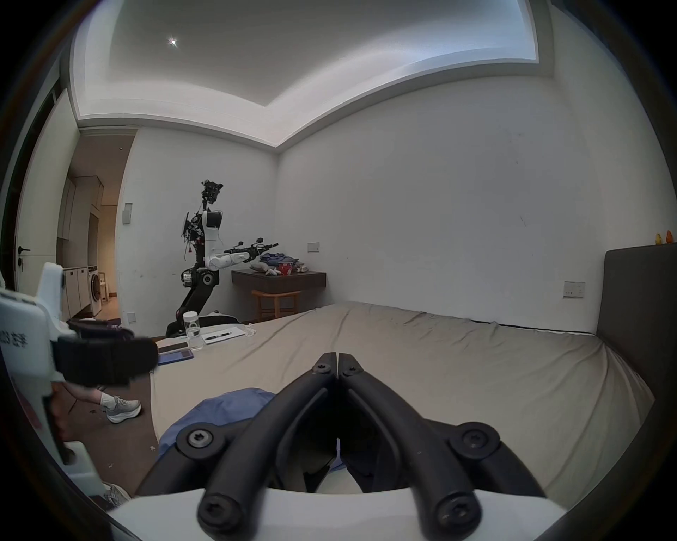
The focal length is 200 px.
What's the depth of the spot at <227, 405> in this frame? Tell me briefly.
0.36 m.
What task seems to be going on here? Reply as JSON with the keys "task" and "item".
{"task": "handling fabric on a bed with a gripper", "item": "blue cloth"}
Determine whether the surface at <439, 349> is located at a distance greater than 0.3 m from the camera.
yes
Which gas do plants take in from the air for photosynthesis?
Carbon dioxide
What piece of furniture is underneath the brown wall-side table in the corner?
A wooden stool is under the table.
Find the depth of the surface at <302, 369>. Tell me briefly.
About 0.64 m.
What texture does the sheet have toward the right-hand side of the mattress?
Wrinkled, with soft folds
